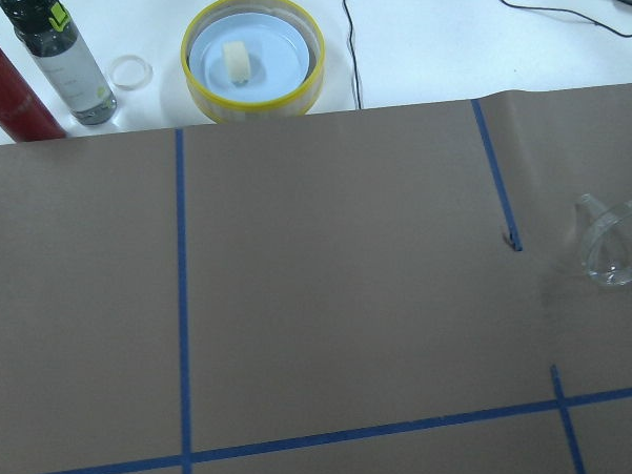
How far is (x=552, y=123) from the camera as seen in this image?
0.654 meters

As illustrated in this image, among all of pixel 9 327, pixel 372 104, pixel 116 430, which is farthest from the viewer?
pixel 372 104

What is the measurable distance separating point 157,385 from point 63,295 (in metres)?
0.151

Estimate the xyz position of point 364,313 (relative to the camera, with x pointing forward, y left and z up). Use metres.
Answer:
(0.557, -0.055, -0.088)

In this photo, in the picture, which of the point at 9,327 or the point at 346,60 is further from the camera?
the point at 346,60

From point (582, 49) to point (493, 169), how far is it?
382 millimetres

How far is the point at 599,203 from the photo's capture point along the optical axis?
24.27 inches

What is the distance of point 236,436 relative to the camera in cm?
50.8

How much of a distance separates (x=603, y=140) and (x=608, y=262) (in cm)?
17.2

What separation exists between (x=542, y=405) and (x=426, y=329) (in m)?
0.144

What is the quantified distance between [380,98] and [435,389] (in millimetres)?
460

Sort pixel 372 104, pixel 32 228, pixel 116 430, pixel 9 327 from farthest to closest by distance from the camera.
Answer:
pixel 372 104 → pixel 32 228 → pixel 9 327 → pixel 116 430

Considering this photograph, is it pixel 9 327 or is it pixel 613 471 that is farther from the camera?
pixel 9 327

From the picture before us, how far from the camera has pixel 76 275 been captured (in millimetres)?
561

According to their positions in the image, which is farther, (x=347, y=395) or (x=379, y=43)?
(x=379, y=43)

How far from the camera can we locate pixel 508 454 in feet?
1.669

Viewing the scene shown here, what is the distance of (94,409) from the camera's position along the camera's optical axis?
51.2cm

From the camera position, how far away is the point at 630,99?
2.205ft

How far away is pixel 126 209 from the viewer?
59.1 centimetres

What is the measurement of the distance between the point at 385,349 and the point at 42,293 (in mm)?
393

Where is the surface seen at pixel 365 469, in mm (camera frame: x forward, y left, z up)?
(501, -51, -239)

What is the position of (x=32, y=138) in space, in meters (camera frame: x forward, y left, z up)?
(0.619, 0.363, 0.126)

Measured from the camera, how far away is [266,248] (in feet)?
1.901
